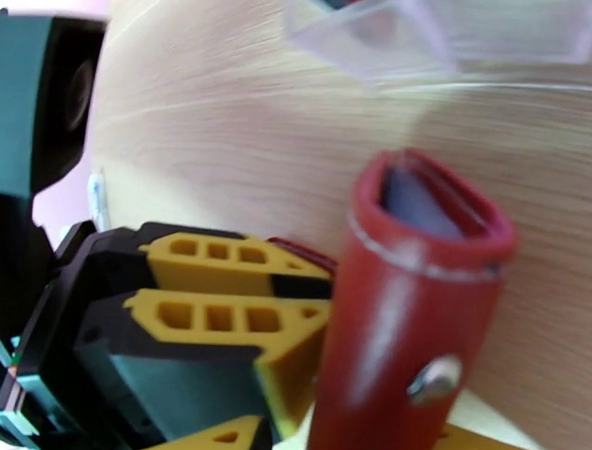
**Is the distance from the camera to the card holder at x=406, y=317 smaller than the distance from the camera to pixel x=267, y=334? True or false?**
true

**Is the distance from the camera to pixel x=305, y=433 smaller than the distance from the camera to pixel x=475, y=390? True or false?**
false

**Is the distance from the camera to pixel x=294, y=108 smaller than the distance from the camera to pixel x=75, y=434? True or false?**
false

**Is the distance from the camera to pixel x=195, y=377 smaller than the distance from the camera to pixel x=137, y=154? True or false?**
true

